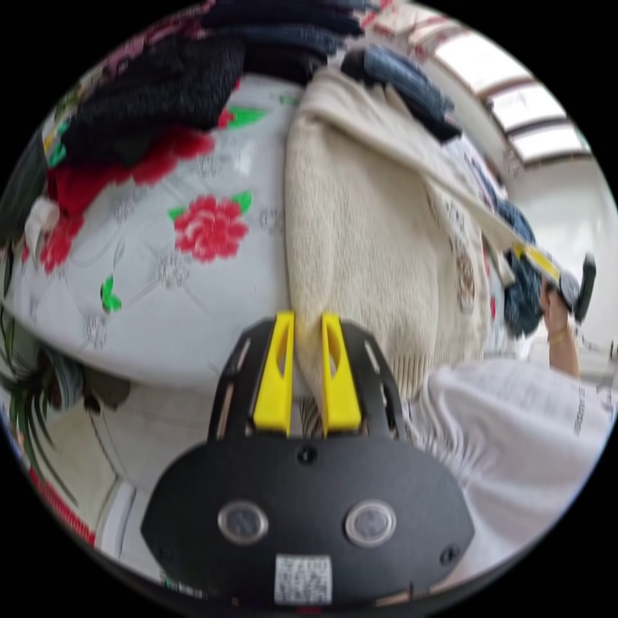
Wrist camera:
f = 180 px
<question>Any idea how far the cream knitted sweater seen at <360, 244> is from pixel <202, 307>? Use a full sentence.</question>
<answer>A straight line from the cream knitted sweater seen at <360, 244> to pixel <202, 307> would be 18.0 cm long.</answer>
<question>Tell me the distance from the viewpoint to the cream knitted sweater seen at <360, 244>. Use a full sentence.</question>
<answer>The cream knitted sweater seen at <360, 244> lies at roughly 19.7 cm from the camera.</answer>
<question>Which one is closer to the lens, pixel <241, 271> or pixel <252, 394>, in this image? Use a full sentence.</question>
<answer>Of pixel <241, 271> and pixel <252, 394>, the camera is closer to pixel <252, 394>.</answer>
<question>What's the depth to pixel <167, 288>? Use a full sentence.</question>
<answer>The distance from the camera to pixel <167, 288> comes out to 13.3 cm.</answer>
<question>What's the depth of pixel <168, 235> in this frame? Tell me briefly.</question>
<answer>The distance from the camera to pixel <168, 235> is 13.4 cm.</answer>
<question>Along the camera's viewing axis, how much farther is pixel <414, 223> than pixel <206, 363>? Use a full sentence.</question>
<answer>The front-to-back separation from pixel <206, 363> back to pixel <414, 223> is 7.7 cm.</answer>
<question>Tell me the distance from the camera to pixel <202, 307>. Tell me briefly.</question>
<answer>Pixel <202, 307> has a depth from the camera of 14.5 cm.</answer>
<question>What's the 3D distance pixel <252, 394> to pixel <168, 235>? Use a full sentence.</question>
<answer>Pixel <168, 235> lies at a distance from pixel <252, 394> of about 17.3 cm.</answer>
